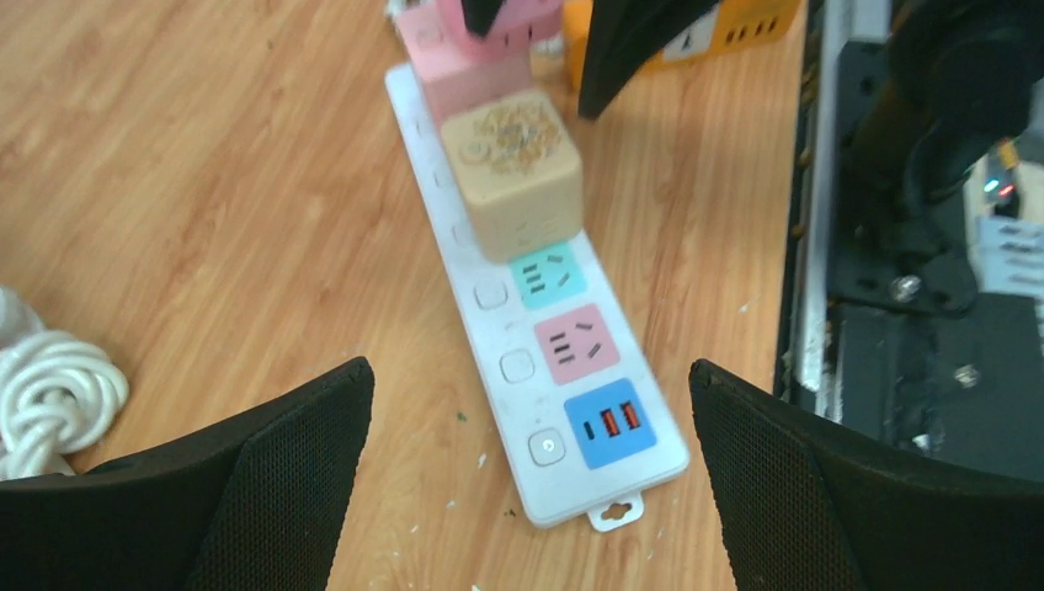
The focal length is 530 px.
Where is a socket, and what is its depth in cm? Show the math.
Position in the image: (574, 337)
Edges: (544, 356), (608, 331)
Apparent size = √((608 - 544)² + (356 - 331)²) = 69 px
Real size ≈ 3.4 cm
Depth = focal length × real size / apparent size = 530 × 3.4 / 69 = 26.1 cm
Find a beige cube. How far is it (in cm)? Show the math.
Position in the image: (512, 153)
Edges: (494, 102), (545, 245)
Apparent size = √((545 - 494)² + (245 - 102)²) = 152 px
Real size ≈ 7.4 cm
Depth = focal length × real size / apparent size = 530 × 7.4 / 152 = 25.8 cm
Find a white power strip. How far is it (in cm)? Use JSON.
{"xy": [592, 440], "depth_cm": 24.3}
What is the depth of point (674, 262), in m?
0.310
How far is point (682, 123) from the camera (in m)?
0.351
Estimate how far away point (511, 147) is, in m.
0.243
